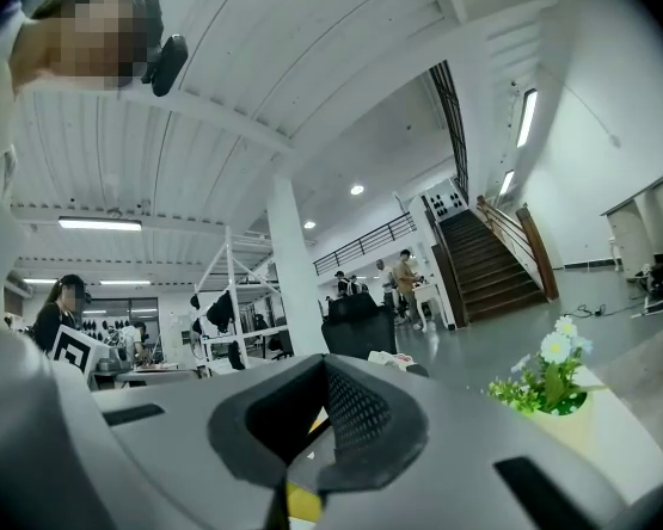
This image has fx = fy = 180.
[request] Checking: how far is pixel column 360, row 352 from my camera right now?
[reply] 1.12 meters
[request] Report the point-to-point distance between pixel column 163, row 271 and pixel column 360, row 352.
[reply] 5.24 meters
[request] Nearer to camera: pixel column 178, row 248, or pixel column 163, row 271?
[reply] pixel column 178, row 248
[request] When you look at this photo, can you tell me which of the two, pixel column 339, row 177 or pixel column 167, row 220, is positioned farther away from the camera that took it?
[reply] pixel column 339, row 177
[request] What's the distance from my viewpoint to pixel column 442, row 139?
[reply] 5.16 meters
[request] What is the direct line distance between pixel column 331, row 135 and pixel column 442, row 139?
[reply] 6.24 meters
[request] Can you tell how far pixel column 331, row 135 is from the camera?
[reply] 1.59 meters
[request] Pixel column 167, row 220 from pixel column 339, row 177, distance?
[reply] 5.58 meters
